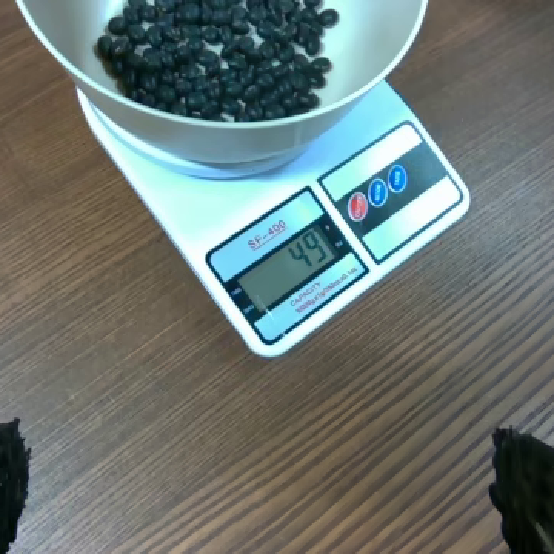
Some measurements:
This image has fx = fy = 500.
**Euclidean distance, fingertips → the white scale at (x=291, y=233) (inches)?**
approx 6.8 inches

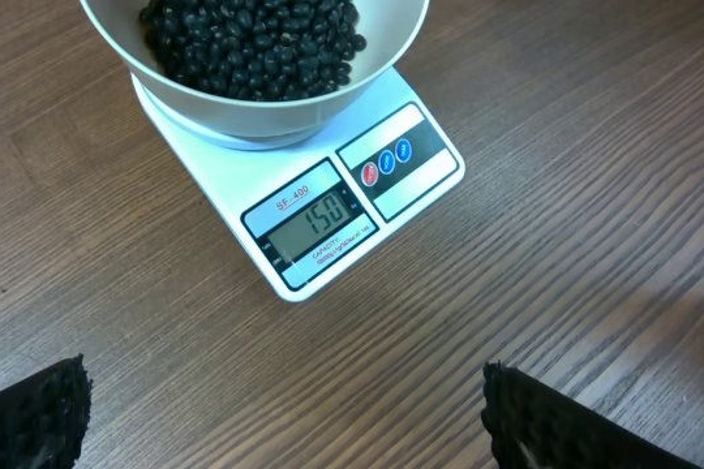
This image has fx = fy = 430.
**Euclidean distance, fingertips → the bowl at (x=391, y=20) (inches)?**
approx 7.9 inches

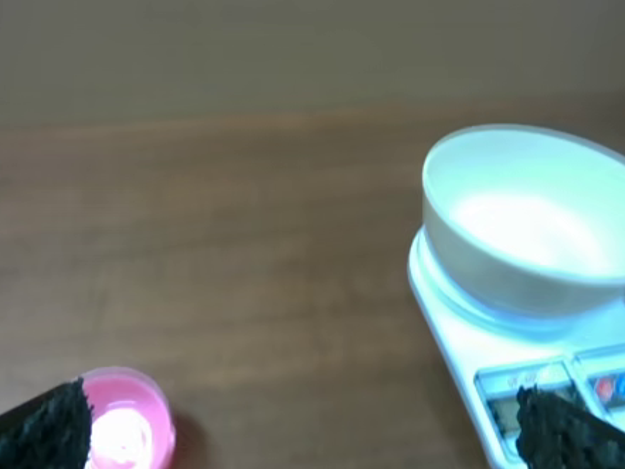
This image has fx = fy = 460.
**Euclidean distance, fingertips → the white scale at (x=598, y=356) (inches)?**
approx 11.4 inches

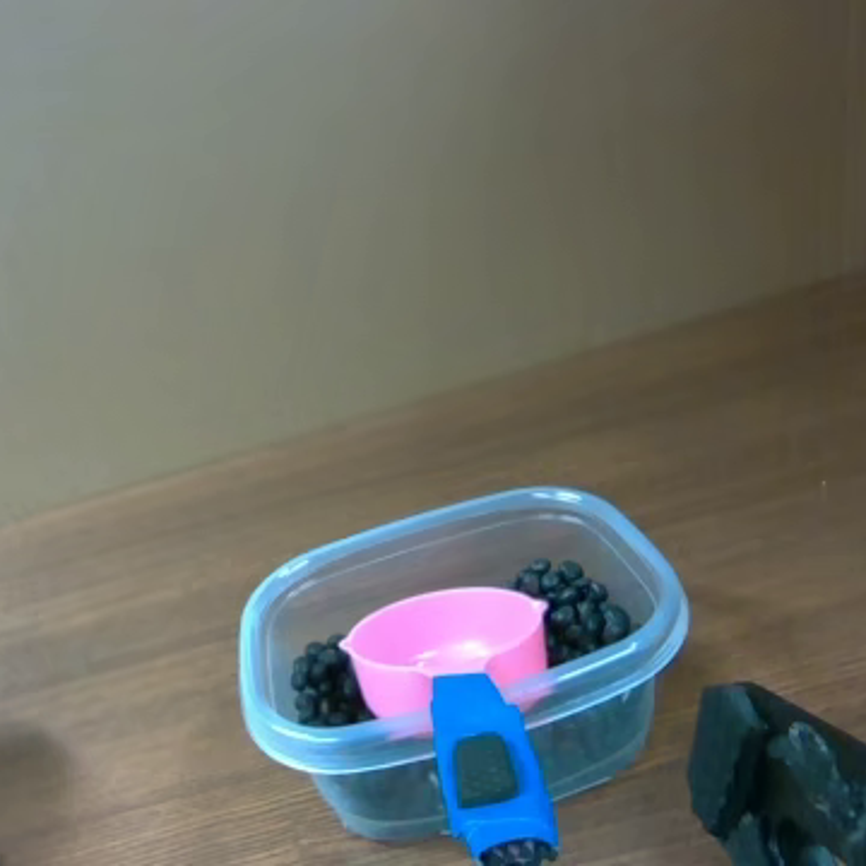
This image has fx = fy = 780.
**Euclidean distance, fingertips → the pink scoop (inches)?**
approx 9.4 inches

